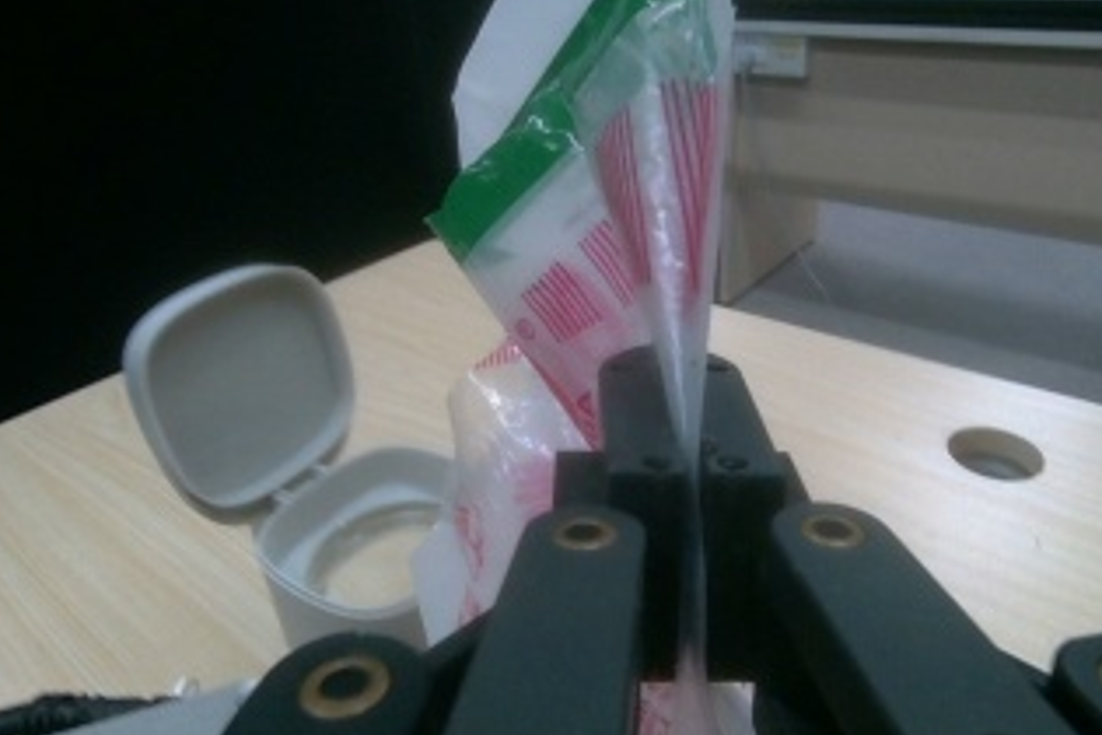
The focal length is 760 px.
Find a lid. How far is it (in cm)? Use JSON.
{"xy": [232, 355], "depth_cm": 25.0}
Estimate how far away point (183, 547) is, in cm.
39.5
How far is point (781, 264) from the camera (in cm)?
223.7
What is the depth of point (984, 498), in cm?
39.3
